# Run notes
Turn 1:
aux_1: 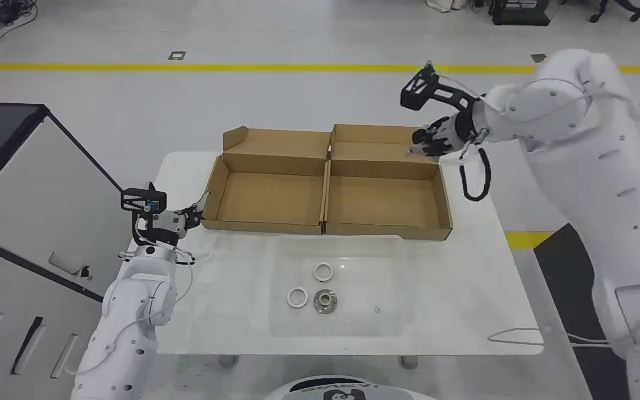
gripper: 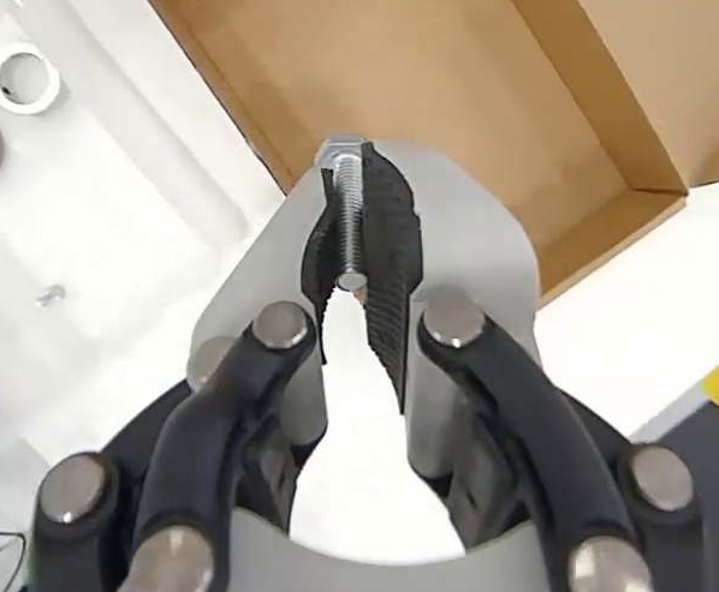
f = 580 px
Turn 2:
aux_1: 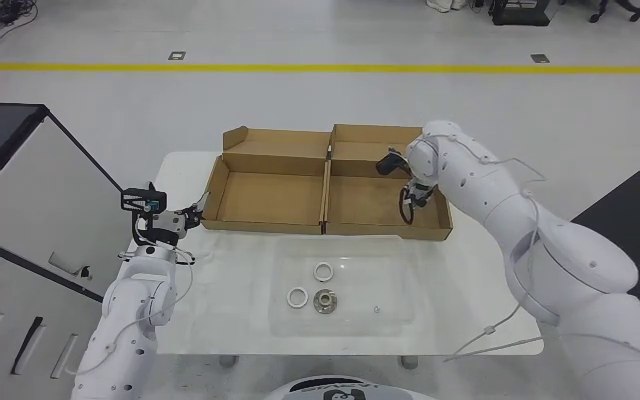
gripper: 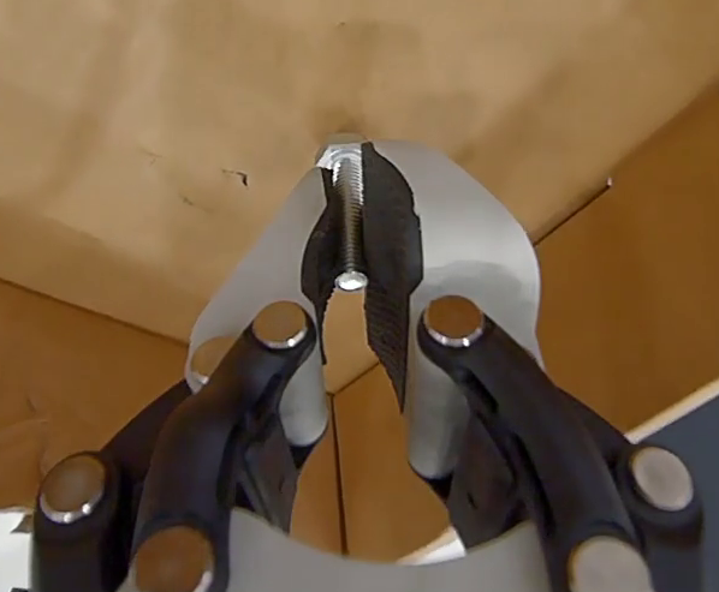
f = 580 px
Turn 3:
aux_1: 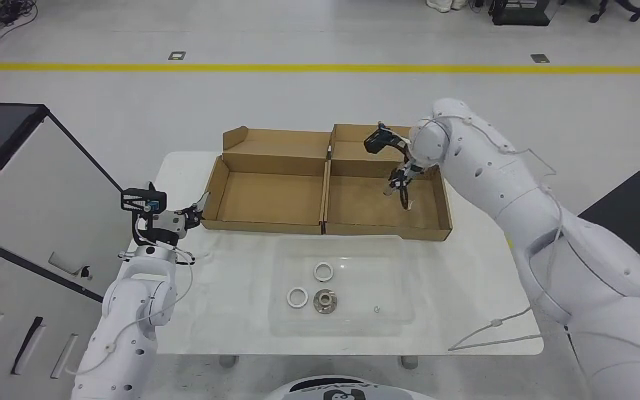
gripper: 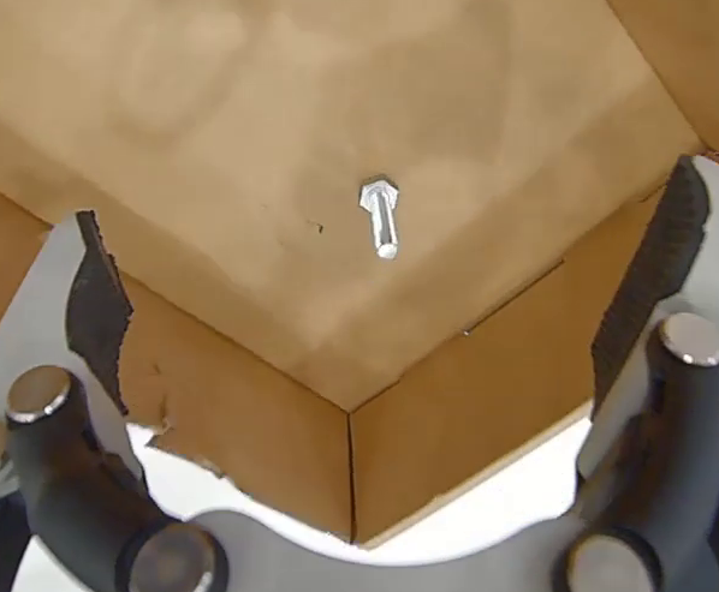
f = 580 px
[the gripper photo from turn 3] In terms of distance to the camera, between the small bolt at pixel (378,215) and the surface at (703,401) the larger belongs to the small bolt at pixel (378,215).
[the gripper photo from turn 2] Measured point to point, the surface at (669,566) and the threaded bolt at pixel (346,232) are 3.3 inches apart.
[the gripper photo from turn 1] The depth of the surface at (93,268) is 17.0 inches.
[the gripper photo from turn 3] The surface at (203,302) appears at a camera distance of 9.8 inches.
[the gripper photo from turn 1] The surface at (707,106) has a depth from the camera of 14.3 inches.
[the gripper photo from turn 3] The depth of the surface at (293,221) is 8.9 inches.
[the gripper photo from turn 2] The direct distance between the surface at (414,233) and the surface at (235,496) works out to 2.0 inches.
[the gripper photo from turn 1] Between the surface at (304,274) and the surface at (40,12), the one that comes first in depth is the surface at (304,274).
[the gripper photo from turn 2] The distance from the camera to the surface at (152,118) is 5.2 inches.
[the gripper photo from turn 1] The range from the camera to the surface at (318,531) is 19.2 inches.
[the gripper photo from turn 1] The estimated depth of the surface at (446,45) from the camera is 15.1 inches.
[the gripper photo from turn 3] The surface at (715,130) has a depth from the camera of 7.6 inches.
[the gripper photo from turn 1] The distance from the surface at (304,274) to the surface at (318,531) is 16.8 inches.
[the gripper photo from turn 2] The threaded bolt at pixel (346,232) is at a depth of 4.9 inches.
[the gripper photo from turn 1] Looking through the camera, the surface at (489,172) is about 16.1 inches away.
